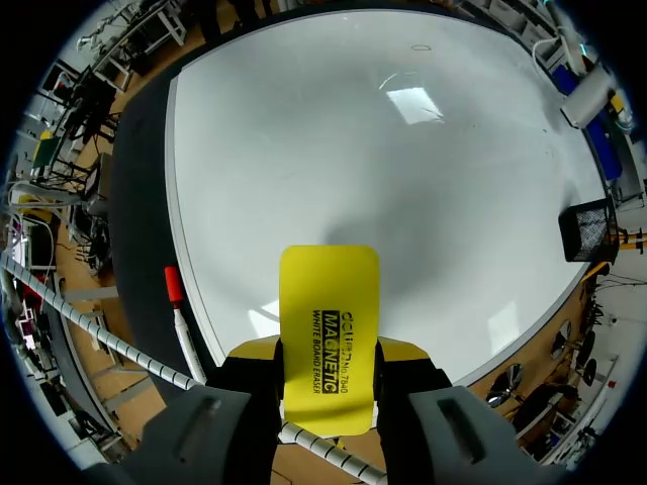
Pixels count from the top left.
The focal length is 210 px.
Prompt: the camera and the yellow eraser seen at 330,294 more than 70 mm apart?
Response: yep

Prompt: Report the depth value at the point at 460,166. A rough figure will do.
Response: 176 mm

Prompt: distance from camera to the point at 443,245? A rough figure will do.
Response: 173 mm

